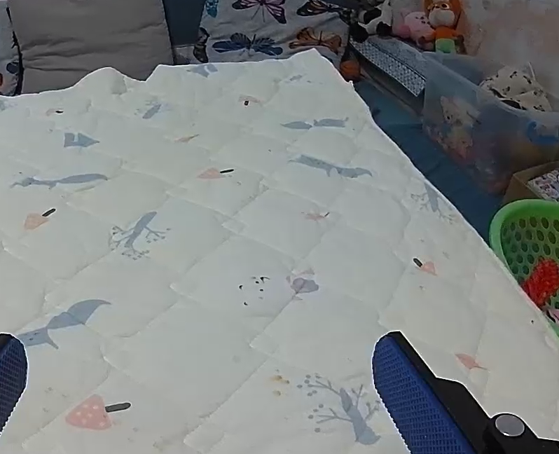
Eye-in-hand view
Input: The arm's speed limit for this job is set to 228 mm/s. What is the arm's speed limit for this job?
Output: The arm's speed limit is 228 mm/s.
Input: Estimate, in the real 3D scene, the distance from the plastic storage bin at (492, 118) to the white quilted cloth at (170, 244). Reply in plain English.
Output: roughly 92.9 centimetres
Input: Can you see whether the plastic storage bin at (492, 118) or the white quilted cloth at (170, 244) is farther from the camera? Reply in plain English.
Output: The plastic storage bin sits farther back.
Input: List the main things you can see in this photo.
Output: There is a printed quilted cloth, some cushions, soft toys, a clear plastic bin, a green basket and two gripper fingers.
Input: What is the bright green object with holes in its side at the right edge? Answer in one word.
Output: Basket
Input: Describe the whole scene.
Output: A white quilted cloth printed with grey-blue and pink shapes is spread out across most of the view. Cushions sit along the far edge, and soft toys, a clear plastic bin and a green basket are on the right. Two blue and black gripper fingers reach in from the lower edges.
